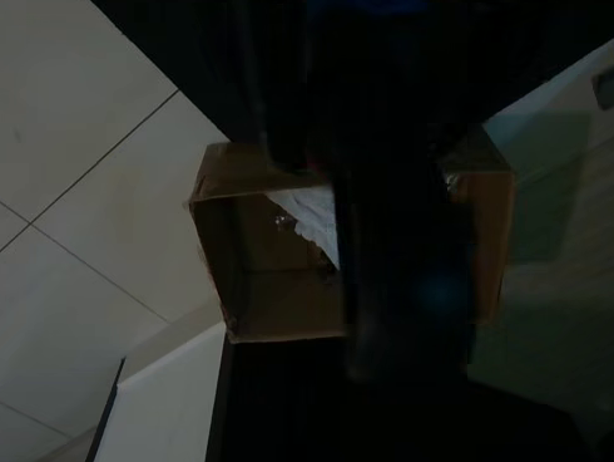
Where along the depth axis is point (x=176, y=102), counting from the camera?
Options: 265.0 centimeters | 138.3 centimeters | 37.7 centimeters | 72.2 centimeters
72.2 centimeters
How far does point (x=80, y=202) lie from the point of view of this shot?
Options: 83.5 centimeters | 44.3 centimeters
83.5 centimeters
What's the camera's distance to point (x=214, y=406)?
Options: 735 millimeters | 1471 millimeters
735 millimeters
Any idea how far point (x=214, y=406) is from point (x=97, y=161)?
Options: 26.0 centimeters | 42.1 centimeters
42.1 centimeters
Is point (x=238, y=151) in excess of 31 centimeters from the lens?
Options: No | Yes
Yes
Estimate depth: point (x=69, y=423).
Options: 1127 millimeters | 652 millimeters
1127 millimeters
